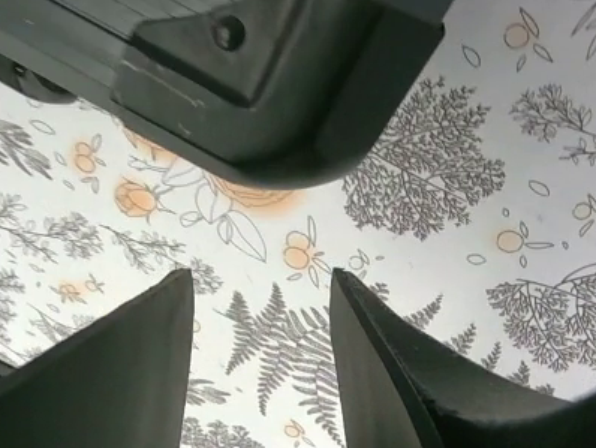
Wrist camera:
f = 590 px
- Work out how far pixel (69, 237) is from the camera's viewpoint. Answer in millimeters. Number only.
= 265
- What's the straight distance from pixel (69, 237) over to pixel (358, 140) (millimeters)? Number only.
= 194
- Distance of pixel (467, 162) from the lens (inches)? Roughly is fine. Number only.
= 8
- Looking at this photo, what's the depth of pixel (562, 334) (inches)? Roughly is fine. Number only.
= 9
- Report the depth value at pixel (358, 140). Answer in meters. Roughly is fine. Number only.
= 0.11
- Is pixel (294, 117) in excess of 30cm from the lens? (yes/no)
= no
